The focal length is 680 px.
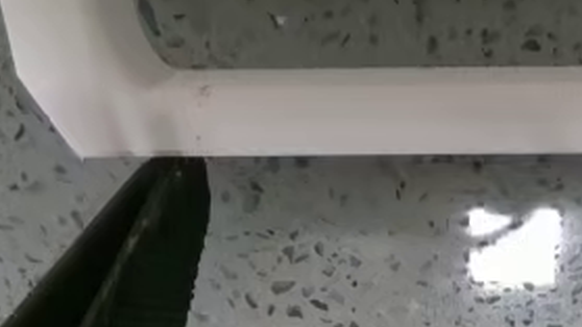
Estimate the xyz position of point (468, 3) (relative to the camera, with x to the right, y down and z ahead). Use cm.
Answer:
(3.5, -3.2, 13.0)

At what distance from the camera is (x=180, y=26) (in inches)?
5.57

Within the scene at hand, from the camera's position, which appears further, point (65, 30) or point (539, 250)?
point (539, 250)

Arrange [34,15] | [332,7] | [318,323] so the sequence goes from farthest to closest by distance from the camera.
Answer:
[318,323]
[332,7]
[34,15]

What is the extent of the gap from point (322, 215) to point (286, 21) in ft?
0.138

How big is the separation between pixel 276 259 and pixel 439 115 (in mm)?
60

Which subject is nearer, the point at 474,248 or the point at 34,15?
the point at 34,15

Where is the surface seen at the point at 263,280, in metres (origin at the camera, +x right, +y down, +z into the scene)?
(-0.005, 0.027, 0.156)

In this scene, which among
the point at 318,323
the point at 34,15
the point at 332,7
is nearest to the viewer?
the point at 34,15

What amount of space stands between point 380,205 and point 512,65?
41 millimetres

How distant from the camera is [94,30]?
11.2 cm

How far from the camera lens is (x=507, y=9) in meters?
0.129

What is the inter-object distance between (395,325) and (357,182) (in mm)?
36

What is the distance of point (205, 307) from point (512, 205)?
74mm

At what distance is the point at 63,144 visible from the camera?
15.4 cm

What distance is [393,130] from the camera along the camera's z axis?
0.111m

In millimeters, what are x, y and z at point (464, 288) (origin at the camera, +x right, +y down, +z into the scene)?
(40, 29, 149)

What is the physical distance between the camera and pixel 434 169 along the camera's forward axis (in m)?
0.141

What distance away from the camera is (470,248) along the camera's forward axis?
0.146m

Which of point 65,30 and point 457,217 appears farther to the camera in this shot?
point 457,217

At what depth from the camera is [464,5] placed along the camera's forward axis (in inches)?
5.13

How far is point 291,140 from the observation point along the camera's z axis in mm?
115

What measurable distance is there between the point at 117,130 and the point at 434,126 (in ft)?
0.172
